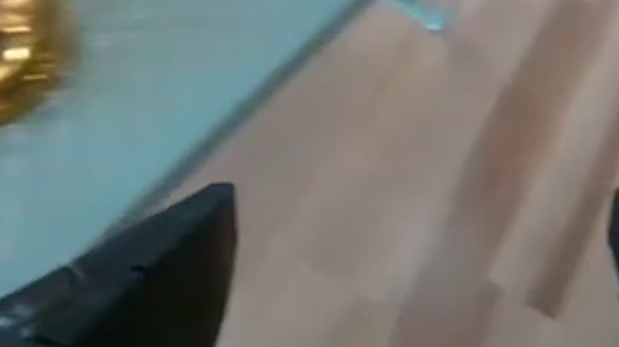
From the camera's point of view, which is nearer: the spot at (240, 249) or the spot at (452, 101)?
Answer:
In the depth comparison of the spot at (240, 249) and the spot at (452, 101), the closer one is the spot at (240, 249).
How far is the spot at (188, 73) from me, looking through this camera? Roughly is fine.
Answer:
The depth of the spot at (188, 73) is 21 centimeters.
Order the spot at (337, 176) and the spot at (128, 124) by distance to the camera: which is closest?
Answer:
From the camera's viewpoint, the closer of the spot at (337, 176) and the spot at (128, 124) is the spot at (128, 124).
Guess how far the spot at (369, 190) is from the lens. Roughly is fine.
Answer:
The distance between the lens and the spot at (369, 190) is 37 centimeters.
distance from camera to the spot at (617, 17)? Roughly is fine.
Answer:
The estimated depth of the spot at (617, 17) from the camera is 45 centimeters.
